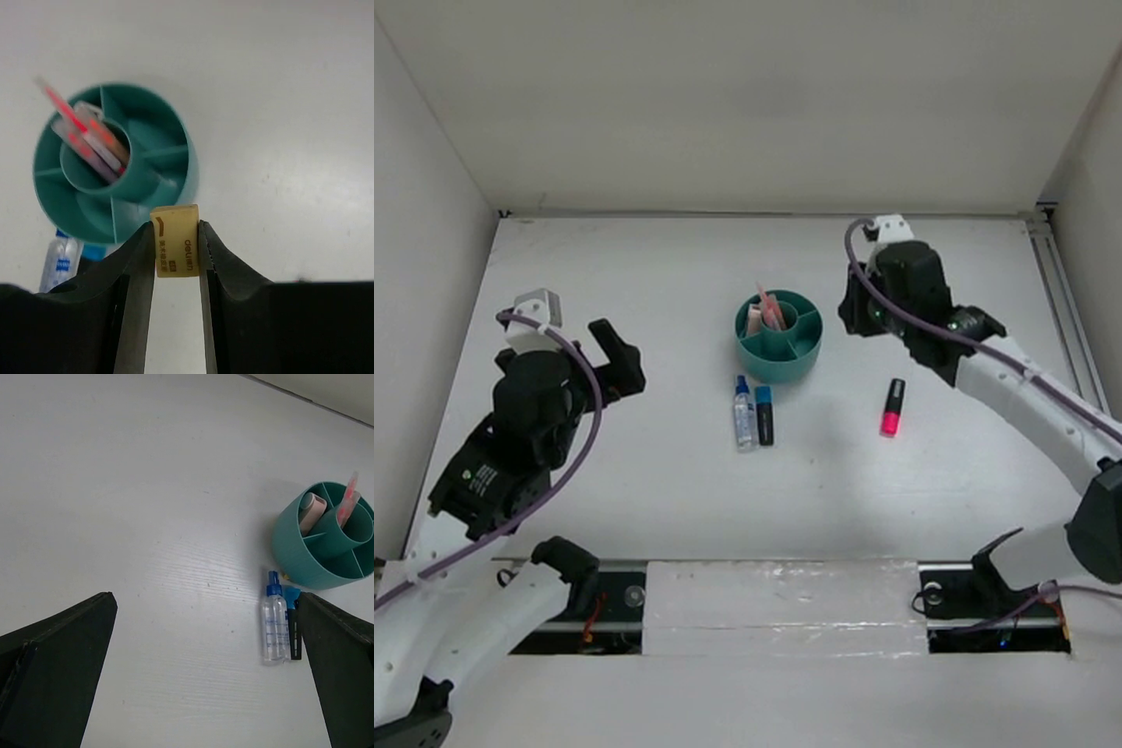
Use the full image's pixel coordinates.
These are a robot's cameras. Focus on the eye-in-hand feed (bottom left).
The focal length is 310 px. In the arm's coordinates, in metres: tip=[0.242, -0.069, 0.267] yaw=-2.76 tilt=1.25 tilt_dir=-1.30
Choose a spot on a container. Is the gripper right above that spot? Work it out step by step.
Container: pixel (309, 573)
Spot straight below the gripper: (147, 644)
Error right in the image ≈ 0.203 m
Error up in the image ≈ 0.093 m
Image right, in the arm's axes = (cos(yaw), sin(yaw)) = (cos(-2.76), sin(-2.76)) = (-0.928, -0.372)
Image up, in the arm's axes = (-sin(yaw), cos(yaw)) = (0.372, -0.928)
Move = error right · image right + error up · image up = 0.203 · (-0.928, -0.372) + 0.093 · (0.372, -0.928) = (-0.154, -0.162) m
New position = tip + move = (0.242, -0.069) + (-0.154, -0.162) = (0.088, -0.231) m
Length of the move = √((-0.154)² + (-0.162)²) = 0.224 m
Lined up (within 0.02 m)? 0.224 ≥ 0.02, so no
